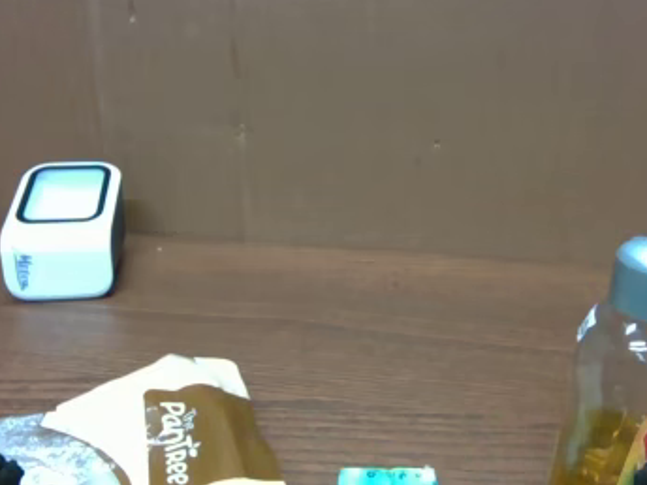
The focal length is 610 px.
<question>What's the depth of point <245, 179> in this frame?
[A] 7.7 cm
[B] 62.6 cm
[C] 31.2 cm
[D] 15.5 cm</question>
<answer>B</answer>
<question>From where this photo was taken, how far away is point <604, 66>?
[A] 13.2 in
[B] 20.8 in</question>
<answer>B</answer>
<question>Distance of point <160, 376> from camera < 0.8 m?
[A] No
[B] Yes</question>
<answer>B</answer>
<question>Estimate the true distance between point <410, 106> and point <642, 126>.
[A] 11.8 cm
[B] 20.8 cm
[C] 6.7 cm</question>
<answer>B</answer>
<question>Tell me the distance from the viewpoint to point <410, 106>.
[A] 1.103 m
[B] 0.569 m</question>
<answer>B</answer>
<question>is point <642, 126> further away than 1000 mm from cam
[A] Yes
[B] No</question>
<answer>B</answer>
